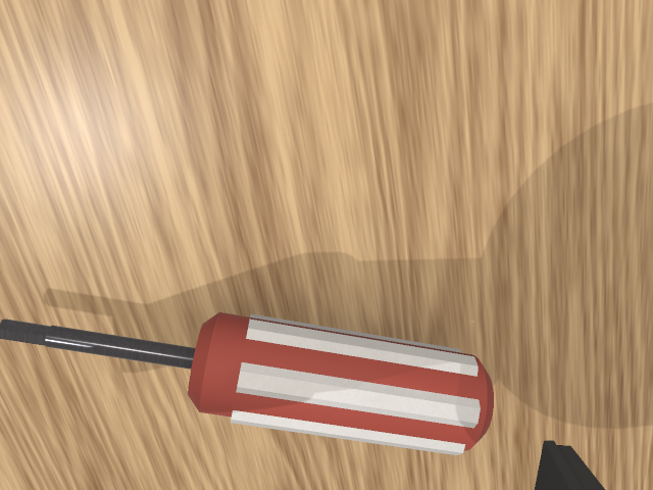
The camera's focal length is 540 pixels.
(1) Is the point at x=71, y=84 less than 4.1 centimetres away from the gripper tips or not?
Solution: Nope
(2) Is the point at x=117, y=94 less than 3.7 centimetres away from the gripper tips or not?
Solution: Nope
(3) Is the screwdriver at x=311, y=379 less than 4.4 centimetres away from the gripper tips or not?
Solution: Yep
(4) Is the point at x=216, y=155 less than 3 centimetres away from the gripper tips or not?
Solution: Nope
